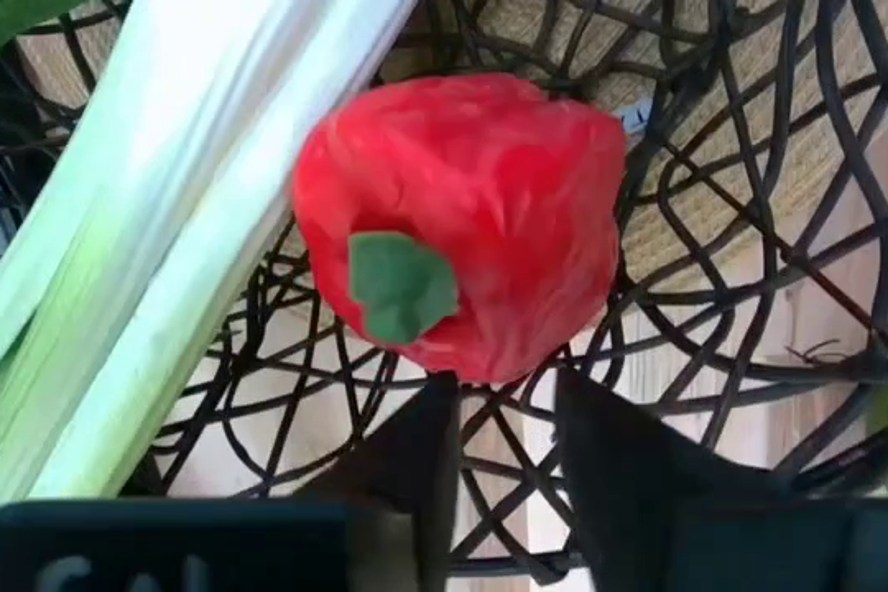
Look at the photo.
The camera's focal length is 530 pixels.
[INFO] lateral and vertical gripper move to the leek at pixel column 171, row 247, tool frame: left by 7.4 cm, then up by 2.6 cm
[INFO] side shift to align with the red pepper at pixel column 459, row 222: left by 0.9 cm
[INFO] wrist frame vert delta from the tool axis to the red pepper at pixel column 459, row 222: up by 3.3 cm
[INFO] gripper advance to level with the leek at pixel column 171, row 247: 1.9 cm
